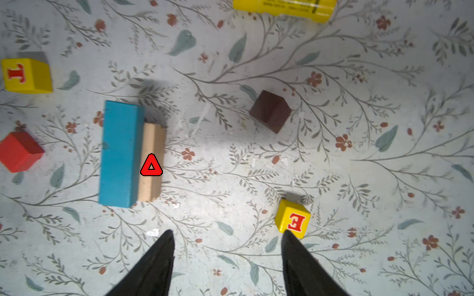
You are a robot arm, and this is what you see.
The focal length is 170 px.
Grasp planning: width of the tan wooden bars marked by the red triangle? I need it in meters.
It's about 0.024 meters across.

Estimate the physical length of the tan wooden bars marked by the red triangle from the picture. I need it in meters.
About 0.075 meters.

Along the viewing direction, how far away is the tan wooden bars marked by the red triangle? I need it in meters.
About 0.165 meters from the camera.

